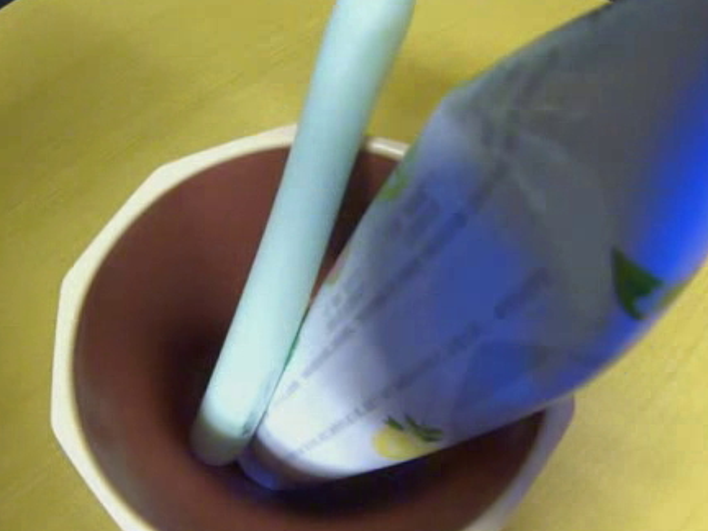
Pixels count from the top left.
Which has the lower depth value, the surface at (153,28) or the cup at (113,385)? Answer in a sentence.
Of the surface at (153,28) and the cup at (113,385), the shallower in depth is the cup at (113,385).

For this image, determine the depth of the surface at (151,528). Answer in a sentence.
The z-distance from the camera to the surface at (151,528) is 6.1 cm.

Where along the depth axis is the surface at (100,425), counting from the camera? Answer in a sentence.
The surface at (100,425) lies at roughly 6.9 cm from the camera.

